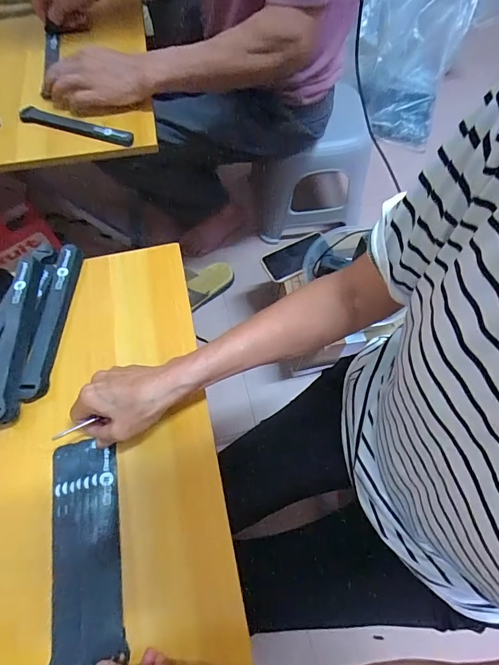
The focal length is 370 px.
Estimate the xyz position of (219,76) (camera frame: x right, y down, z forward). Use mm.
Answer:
(-46, -395, 573)

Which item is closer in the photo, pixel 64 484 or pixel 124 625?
pixel 124 625

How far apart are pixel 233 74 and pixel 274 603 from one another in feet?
2.383

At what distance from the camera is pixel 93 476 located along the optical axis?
1.236 feet

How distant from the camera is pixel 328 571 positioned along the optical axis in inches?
18.16

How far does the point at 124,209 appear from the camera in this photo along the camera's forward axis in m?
0.961

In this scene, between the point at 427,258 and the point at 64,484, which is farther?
the point at 64,484

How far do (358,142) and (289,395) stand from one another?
2.059 ft

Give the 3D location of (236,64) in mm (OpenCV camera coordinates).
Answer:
(-19, -396, 548)

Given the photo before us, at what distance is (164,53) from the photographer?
56.0 centimetres

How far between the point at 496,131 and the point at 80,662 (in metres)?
0.498

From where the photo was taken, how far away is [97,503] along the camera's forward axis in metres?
0.370

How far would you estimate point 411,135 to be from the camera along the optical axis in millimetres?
1308

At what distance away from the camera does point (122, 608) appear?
1.120 ft

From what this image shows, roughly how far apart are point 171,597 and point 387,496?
234 mm

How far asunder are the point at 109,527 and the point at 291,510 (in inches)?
9.43

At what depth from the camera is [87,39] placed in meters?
0.714

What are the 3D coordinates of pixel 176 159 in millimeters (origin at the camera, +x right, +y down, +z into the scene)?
(-159, -377, 809)

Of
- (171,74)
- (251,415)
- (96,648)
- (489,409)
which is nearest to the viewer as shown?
(489,409)

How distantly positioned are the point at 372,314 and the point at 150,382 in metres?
0.226

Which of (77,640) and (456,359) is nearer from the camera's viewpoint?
(456,359)

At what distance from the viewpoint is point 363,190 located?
39.80 inches

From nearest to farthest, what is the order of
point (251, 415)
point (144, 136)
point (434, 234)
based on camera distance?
point (434, 234), point (144, 136), point (251, 415)
